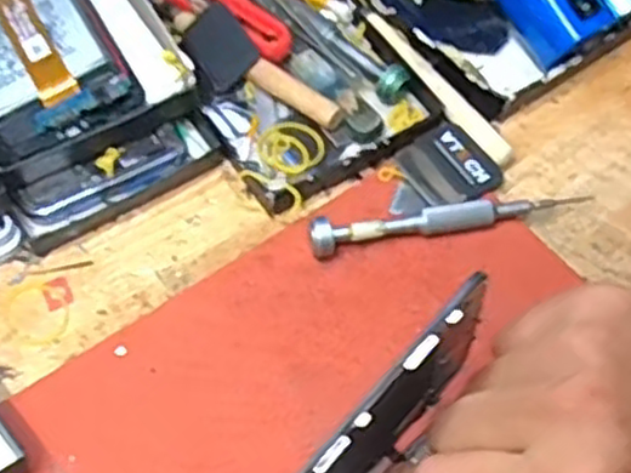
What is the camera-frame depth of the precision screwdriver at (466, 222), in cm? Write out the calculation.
Edge pixels: (311, 250), (590, 197)
Actual size across the view ≈ 12.4 cm
Apparent size = √((590 - 311)² + (250 - 197)²) = 284 px
Focal length ≈ 870 px
Depth = focal length · actual size / apparent size = 870 · 12.4 / 284 = 38.0 cm
